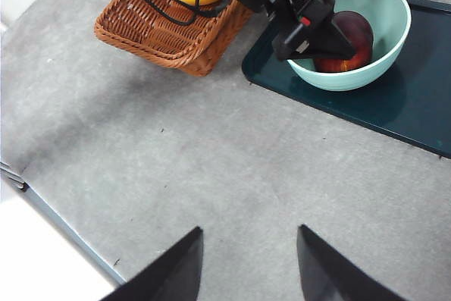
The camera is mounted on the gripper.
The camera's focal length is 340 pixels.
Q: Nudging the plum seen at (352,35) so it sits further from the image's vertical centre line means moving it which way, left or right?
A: right
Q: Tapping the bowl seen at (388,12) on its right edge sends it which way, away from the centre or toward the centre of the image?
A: toward the centre
